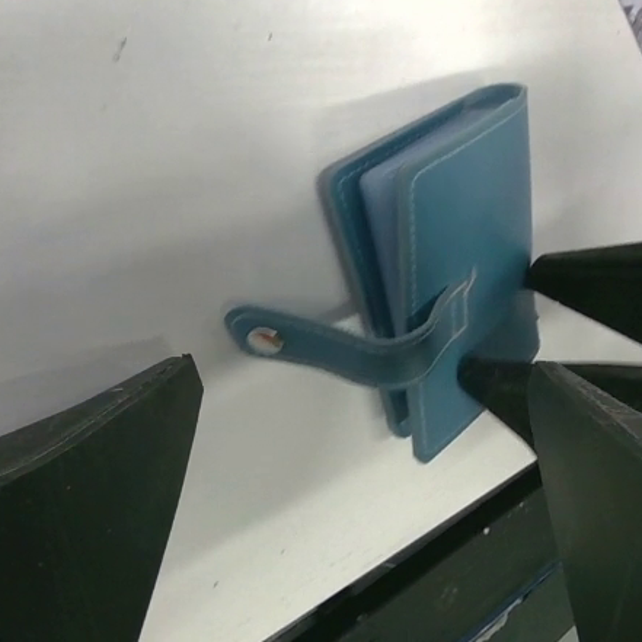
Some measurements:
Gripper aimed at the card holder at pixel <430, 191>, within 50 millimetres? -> Yes
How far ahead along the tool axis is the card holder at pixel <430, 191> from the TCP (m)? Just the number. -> 0.050
